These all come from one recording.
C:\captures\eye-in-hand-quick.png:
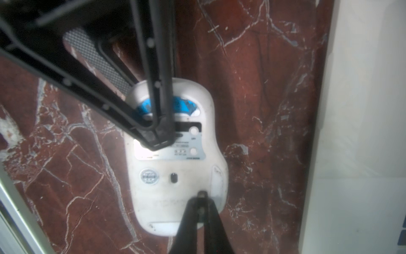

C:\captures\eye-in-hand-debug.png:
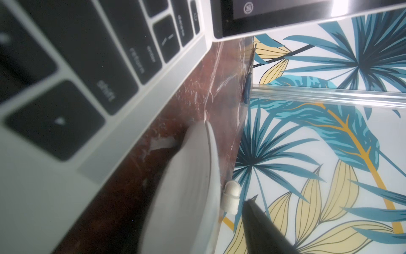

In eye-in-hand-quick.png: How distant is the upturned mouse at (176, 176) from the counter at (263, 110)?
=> 8.8 cm
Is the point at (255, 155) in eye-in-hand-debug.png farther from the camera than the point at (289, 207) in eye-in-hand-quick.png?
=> yes
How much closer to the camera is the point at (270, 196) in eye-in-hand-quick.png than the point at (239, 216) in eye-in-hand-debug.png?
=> 28.8 cm
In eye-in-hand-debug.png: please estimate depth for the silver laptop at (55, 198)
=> 4.1 cm
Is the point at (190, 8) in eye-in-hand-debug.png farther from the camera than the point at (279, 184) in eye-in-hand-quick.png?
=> no
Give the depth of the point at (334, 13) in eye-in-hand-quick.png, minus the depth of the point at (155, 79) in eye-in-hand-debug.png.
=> 3.3 cm
